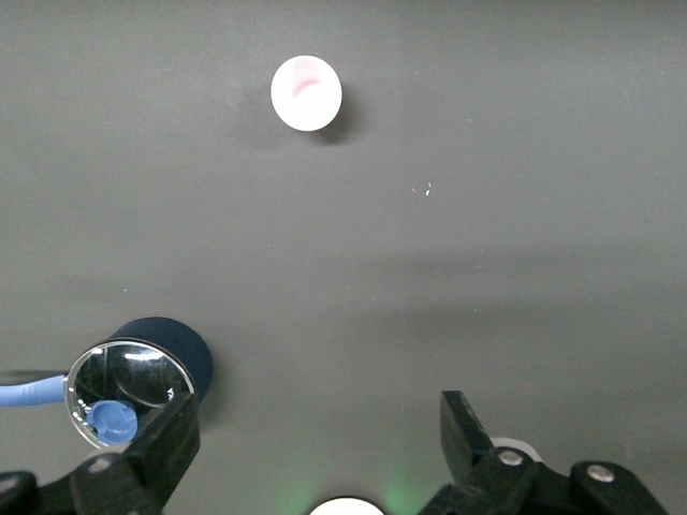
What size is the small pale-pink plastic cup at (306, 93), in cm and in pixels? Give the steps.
True size: about 8.1 cm
Endpoints: (306, 56), (306, 131)
Size in the image = 131 - 56 = 75 px
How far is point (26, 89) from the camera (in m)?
0.520
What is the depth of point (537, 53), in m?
0.504
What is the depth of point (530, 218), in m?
0.560
